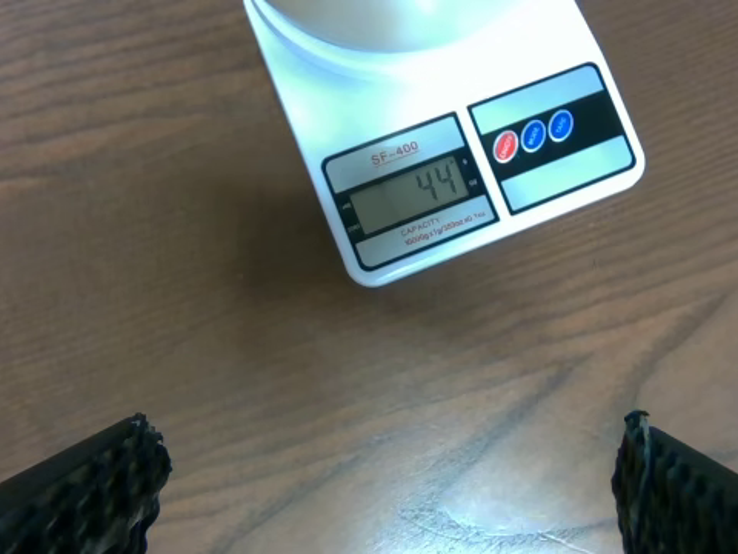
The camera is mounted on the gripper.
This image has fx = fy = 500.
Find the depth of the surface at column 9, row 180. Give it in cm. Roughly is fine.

24 centimeters

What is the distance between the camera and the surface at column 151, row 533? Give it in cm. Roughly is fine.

22 centimeters

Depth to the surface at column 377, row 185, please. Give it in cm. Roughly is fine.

23 centimeters

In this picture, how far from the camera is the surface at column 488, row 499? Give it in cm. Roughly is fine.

22 centimeters

